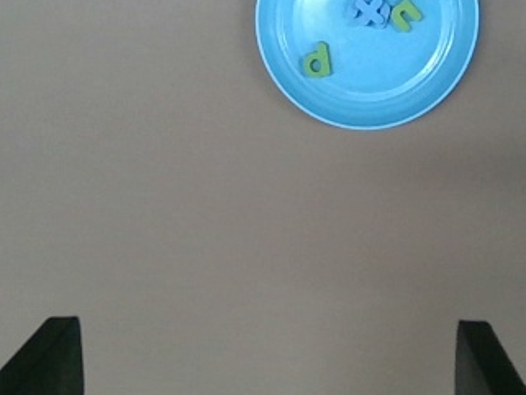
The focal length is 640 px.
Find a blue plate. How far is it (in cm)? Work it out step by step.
Pixel: (346, 87)
Endpoints: (256, 18), (479, 18)
Size in pixels = 479 - 256 = 223 px
True size ≈ 20.0 cm
Distance = focal length · true size / size in pixels = 640 · 20.0 / 223 = 57.4 cm
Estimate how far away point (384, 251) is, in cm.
63.3
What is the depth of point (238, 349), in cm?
66.8
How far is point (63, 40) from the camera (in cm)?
62.0
